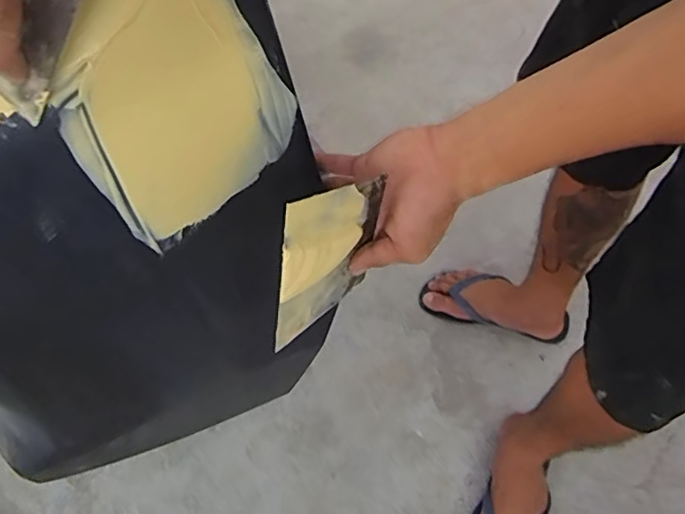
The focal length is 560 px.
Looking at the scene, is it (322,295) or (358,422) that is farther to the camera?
(358,422)

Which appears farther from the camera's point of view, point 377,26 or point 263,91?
point 377,26

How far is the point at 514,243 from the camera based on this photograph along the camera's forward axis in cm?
113.4

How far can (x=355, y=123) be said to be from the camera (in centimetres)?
129.8

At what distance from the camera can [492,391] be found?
3.328ft

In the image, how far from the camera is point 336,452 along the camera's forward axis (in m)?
0.971

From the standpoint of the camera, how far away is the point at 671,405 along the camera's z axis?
1.788 ft

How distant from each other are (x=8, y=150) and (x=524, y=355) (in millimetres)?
946

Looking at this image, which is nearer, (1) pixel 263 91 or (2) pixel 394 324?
(1) pixel 263 91

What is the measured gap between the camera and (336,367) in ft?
3.357

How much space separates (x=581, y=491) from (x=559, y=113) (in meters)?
0.828

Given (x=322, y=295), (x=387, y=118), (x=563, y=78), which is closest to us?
(x=563, y=78)

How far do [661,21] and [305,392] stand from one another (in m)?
0.824

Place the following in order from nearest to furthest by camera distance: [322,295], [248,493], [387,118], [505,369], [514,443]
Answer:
[322,295], [514,443], [248,493], [505,369], [387,118]

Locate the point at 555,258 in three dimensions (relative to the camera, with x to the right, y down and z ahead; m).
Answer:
(0.325, 0.002, 0.868)

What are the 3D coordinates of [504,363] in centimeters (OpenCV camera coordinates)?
(29.9, 19.5, 104.1)

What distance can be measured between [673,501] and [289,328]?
852 millimetres

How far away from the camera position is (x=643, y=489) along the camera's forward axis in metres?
0.951

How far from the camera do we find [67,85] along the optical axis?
0.917 ft

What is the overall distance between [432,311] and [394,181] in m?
0.691

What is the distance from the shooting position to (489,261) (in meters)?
1.131

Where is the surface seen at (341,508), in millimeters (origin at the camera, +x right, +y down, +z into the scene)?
(-3, 421, 939)

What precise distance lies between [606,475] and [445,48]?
3.162 feet
